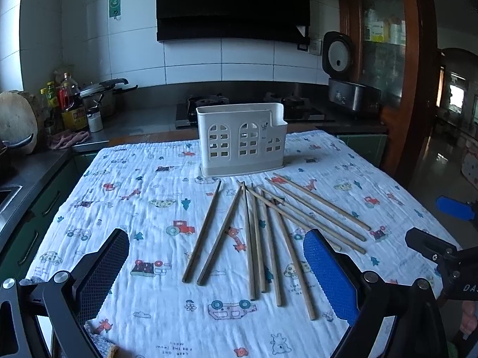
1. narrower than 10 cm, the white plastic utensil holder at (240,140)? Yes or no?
No
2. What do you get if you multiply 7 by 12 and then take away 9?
75
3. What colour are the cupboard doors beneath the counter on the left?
Dark green
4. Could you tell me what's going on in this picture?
Two robot grippers face a kitchen table covered with a vehicle-print cloth, where several chopsticks lie scattered in front of a white plastic holder.
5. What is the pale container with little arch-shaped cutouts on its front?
It looks like a plastic utensil holder for chopsticks or cutlery.
